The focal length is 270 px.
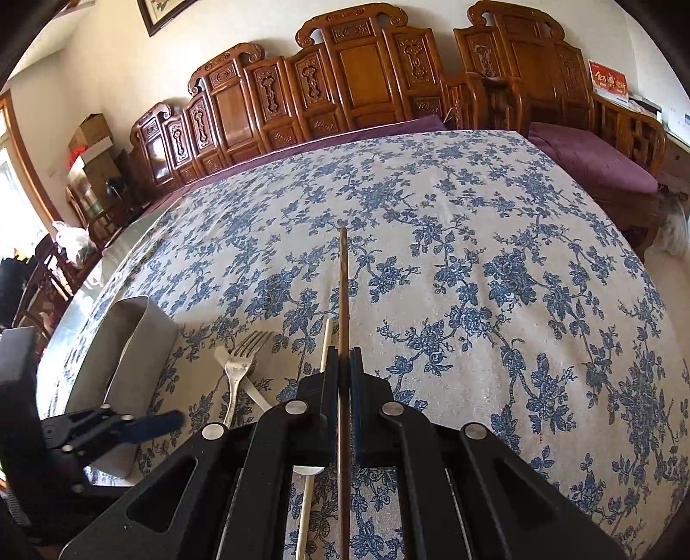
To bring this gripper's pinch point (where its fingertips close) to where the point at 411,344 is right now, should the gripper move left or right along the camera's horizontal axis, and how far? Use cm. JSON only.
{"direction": "right", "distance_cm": 4.9}

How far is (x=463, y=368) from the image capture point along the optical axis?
16.5 centimetres

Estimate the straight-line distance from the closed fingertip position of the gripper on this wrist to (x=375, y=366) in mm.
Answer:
63

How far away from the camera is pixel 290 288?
0.267m

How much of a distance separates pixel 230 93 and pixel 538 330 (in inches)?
62.18

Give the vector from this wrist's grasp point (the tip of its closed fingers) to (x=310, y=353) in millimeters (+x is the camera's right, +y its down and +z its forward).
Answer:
(-28, 14, 79)

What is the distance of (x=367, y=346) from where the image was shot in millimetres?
199

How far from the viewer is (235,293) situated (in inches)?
11.26

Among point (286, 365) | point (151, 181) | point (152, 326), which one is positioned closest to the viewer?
point (286, 365)

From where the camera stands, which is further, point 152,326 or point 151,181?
point 151,181

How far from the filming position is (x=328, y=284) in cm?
25.5

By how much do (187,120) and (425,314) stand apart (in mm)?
1734

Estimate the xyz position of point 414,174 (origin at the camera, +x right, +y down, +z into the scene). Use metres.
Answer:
(0.108, -0.177, 0.368)

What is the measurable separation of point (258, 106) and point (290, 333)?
1.342 m

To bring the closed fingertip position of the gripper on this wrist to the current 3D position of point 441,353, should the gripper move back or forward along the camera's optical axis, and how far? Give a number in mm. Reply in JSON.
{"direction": "forward", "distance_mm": 48}

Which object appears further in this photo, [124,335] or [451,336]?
[124,335]

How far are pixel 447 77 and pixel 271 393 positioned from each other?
1.066 m

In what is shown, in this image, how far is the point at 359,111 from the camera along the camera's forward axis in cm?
100.5

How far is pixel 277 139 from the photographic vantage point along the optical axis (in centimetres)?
116.2

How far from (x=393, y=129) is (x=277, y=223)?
0.848m

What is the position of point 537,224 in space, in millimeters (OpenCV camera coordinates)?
(217, -74, 232)

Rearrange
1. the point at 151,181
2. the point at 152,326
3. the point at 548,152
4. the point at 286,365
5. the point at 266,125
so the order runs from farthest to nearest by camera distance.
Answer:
the point at 151,181
the point at 266,125
the point at 548,152
the point at 152,326
the point at 286,365

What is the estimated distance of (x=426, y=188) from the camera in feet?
1.084

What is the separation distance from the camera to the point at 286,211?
38.8 cm

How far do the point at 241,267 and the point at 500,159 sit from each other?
43.9cm

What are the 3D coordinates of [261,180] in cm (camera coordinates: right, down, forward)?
(-18.1, -24.4, 53.4)

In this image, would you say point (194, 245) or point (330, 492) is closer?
point (330, 492)
